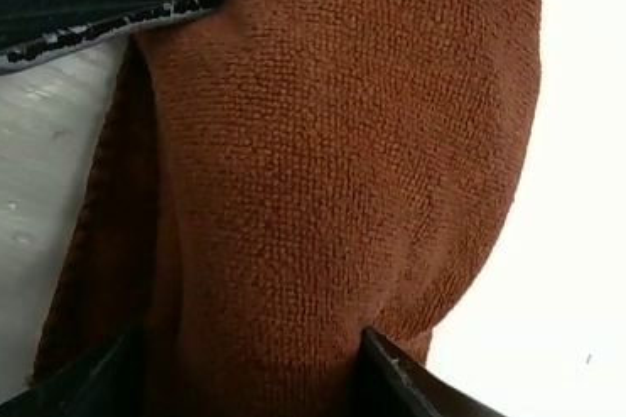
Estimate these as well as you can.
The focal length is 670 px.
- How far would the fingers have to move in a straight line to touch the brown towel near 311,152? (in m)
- ~0.05 meters
